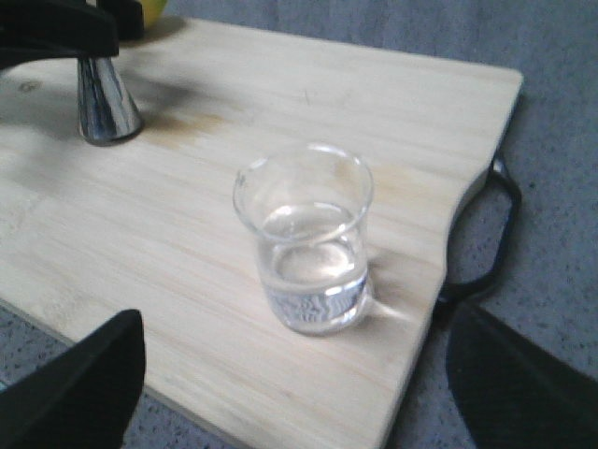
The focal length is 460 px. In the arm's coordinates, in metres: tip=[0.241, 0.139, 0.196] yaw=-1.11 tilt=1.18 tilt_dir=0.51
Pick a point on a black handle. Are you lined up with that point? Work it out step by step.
Black handle: pixel (453, 292)
Spot straight below the gripper: (326, 431)
Gap right in the image ≈ 0.058 m
Gap up in the image ≈ 0.056 m
Image right, in the arm's axes = (cos(yaw), sin(yaw)) = (cos(-1.11), sin(-1.11)) = (0.445, -0.896)
Image up, in the arm's axes = (-sin(yaw), cos(yaw)) = (0.896, 0.445)
Move = gap right × image right + gap up × image up = 0.058 × (0.445, -0.896) + 0.056 × (0.896, 0.445) = (0.076, -0.027) m
Goal = tip + move = (0.241, 0.139) + (0.076, -0.027) = (0.317, 0.112) m
Distance to move = √(0.076² + (-0.027)²) = 0.081 m
Lined up (within 0.02 m)? 0.081 ≥ 0.02, so no
